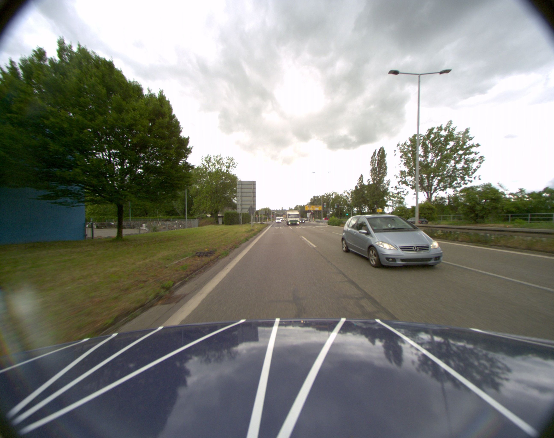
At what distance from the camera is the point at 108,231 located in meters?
16.5

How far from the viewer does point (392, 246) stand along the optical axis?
616cm

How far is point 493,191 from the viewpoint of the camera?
24.7 m

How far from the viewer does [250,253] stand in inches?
376

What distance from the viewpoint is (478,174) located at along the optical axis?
35.1 meters

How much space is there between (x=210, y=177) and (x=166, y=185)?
29.3 meters

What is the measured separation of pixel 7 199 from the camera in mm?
10836

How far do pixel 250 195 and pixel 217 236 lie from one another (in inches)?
734

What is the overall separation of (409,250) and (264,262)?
483 cm

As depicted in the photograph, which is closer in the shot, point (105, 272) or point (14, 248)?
point (105, 272)

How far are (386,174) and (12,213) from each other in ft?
208

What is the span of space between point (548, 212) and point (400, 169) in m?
21.7

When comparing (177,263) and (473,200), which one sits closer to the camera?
(177,263)

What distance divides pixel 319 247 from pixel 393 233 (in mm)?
4235

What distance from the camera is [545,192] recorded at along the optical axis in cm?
2521

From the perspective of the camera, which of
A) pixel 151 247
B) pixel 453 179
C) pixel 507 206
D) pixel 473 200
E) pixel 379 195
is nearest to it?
pixel 151 247

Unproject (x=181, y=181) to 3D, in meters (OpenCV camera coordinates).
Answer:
(-6.23, -2.55, 12.50)

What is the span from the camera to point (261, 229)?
26.8 metres

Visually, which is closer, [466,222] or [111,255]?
[111,255]

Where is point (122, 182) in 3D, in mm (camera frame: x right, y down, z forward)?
(-7886, -1965, 9870)

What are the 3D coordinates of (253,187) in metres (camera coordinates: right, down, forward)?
(-4.25, -5.79, 33.95)

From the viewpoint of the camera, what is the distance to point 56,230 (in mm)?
13223

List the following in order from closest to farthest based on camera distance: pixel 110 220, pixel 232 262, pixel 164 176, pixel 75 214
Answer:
pixel 232 262 → pixel 164 176 → pixel 75 214 → pixel 110 220
